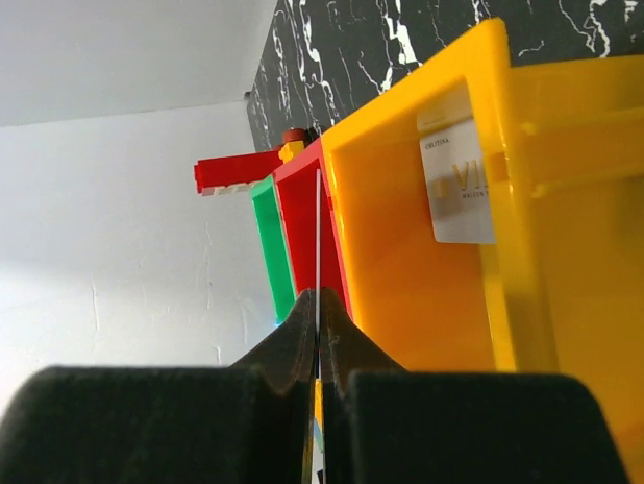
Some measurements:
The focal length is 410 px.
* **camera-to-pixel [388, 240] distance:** 21cm
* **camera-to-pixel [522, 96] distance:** 11cm
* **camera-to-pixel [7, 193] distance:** 67cm
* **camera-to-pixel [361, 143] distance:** 19cm
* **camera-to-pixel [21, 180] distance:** 68cm
